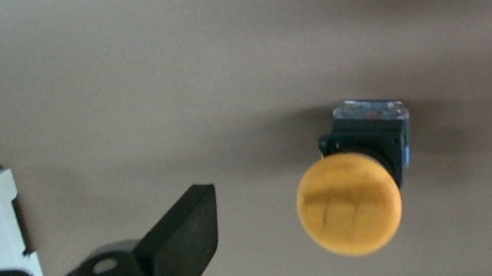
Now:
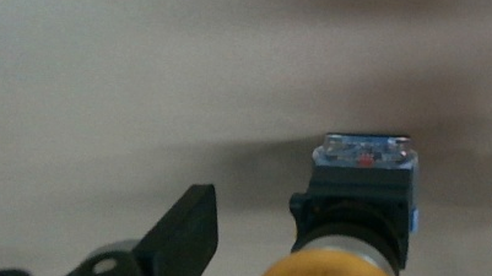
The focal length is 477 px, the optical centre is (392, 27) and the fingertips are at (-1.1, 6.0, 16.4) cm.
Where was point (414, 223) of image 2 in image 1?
[406, 157]
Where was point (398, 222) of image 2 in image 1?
[394, 153]
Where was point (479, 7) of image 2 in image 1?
[451, 5]
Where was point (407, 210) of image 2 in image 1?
[401, 146]
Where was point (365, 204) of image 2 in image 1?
[371, 140]
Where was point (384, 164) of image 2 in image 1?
[385, 117]
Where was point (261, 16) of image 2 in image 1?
[294, 17]
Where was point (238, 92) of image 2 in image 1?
[275, 73]
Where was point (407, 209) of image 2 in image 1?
[401, 145]
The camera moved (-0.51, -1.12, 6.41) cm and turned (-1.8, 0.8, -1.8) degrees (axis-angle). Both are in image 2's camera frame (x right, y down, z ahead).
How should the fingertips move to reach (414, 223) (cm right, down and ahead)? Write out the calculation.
Match in image 1: (406, 157)
Lens distortion: small
With the camera's turn undone = (406, 157) rotated by (1.8, -0.8, 1.8) degrees = (395, 141)
Shift in y = 141 - 223 = -82 px
Pixels from centre = 141 - 27 = 114 px
Depth = (focal length × move down - pixels from centre × move ahead) / shift = (477 × (-1.12) - 114 × 6.41) / (-82) = (-534.24 - 730.74) / (-82) = -1264.98 / (-82) = 15.4 cm
Right of the camera = (x - centre x) × depth / focal length = (414 - 392) × 15.4 / 477 = 0.7 cm
Down from the camera = (y - centre y) × depth / focal length = (223 - 27) × 15.4 / 477 = 6.3 cm
From the fingertips = (right, down, depth) - fingertips = (0.7, 6.3, 15.4) - (-1.1, 6.0, 16.4) = (1.8, 0.3, -1.0) cm
Between the fingers? yes
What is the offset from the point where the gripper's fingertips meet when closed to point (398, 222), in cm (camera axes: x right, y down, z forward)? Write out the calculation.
Match in image 1: (394, 153)
Lens distortion: small
With the camera's turn undone = (394, 153) rotated by (1.8, -0.8, 1.8) degrees = (384, 137)
Shift in y = 137 - 222 = -85 px
Pixels from centre = 137 - 27 = 110 px
Depth = (focal length × move down - pixels from centre × move ahead) / shift = (477 × (-1.12) - 110 × 6.41) / (-85) = (-534.24 - 705.1) / (-85) = -1239.34 / (-85) = 14.6 cm
Right of the camera = (x - centre x) × depth / focal length = (398 - 392) × 14.6 / 477 = 0.2 cm
Down from the camera = (y - centre y) × depth / focal length = (222 - 27) × 14.6 / 477 = 6.0 cm
From the fingertips = (right, down, depth) - fingertips = (0.2, 6.0, 14.6) - (-1.1, 6.0, 16.4) = (1.3, 0.0, -1.8) cm
Between the fingers? yes
